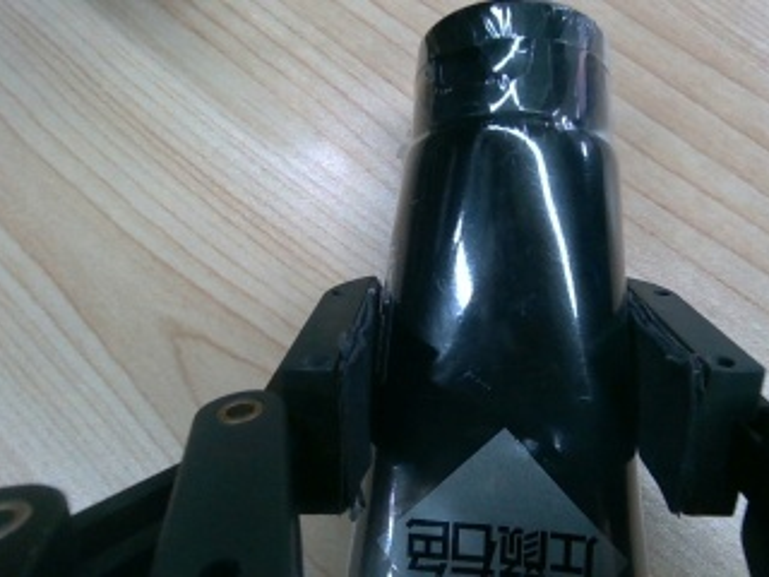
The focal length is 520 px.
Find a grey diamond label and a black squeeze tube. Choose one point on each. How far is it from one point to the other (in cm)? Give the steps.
Grey diamond label: at (496, 525), depth ≈ 7.1 cm
Black squeeze tube: at (503, 357), depth ≈ 7.5 cm
Gap across the image ≈ 2.2 cm
Depth gap = 7.5 - 7.1 = 0.4 cm
Distance = √(gap across the image² + depth gap²) = √(2.2² + 0.4²) = 2.2 cm
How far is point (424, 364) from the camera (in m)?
0.077
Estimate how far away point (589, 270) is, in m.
0.079
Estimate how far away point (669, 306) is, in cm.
8.3
